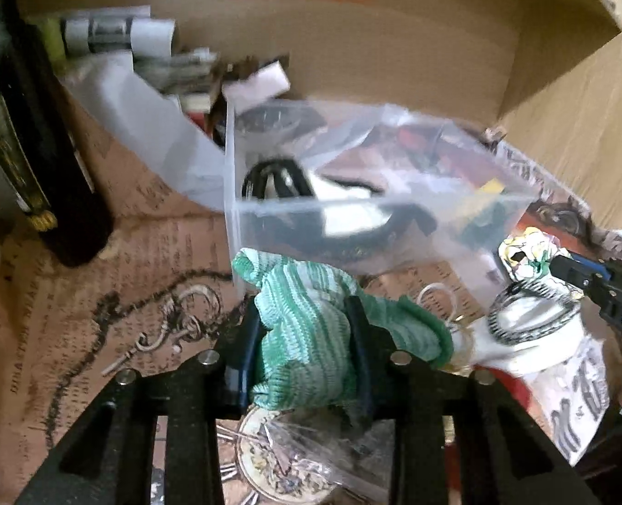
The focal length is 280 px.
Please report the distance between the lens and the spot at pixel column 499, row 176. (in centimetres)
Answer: 23.0 centimetres.
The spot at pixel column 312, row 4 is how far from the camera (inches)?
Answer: 10.1 inches.
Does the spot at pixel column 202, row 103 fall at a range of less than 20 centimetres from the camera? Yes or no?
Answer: No.
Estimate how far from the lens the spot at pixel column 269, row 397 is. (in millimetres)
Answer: 77 millimetres.
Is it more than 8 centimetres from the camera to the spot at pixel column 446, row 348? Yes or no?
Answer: Yes.
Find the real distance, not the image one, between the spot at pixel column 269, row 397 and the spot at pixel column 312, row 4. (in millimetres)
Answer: 402 millimetres.
